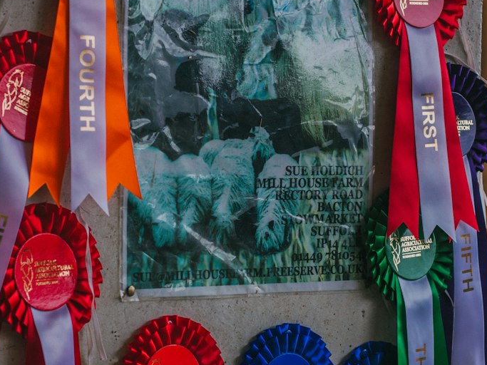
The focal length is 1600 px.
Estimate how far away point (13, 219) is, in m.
1.301
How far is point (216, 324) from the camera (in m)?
1.398
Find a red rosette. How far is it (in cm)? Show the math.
Position in the image: (77, 246)
Endpoints: (26, 336), (66, 209)
Apparent size = √((66 - 26)² + (336 - 209)²) = 133 px
True size ≈ 11.1 cm
Depth = focal length · true size / apparent size = 1600 · 11.1 / 133 = 133.5 cm
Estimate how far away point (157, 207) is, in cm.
137.0
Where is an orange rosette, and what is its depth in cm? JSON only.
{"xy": [83, 31], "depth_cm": 131.5}
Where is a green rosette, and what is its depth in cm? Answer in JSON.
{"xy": [418, 316], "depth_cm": 145.4}
